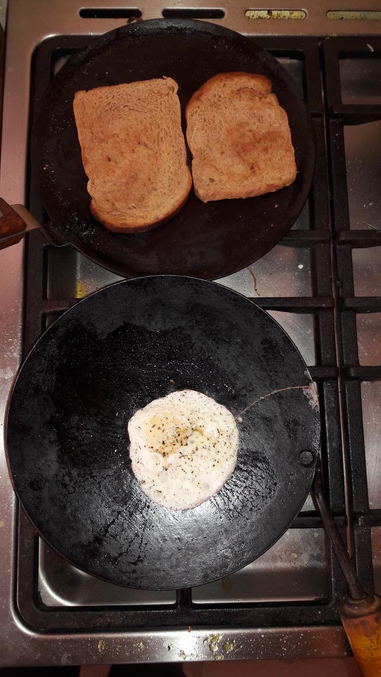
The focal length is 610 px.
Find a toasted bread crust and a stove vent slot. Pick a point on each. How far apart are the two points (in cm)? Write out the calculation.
Toasted bread crust: at (133, 154), depth ≈ 52.8 cm
Stove vent slot: at (110, 13), depth ≈ 57.2 cm
Gap in the image plane ≈ 14.8 cm
Depth gap = 57.2 - 52.8 = 4.4 cm
Distance = √(gap in the image plane² + depth gap²) = √(14.8² + 4.4²) = 15.4 cm
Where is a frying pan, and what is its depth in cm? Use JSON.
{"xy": [120, 383], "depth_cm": 48.8}
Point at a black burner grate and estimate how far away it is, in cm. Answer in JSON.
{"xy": [317, 372], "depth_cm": 51.4}
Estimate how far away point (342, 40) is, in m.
0.565
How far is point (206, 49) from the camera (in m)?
0.538
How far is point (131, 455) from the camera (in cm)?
48.6
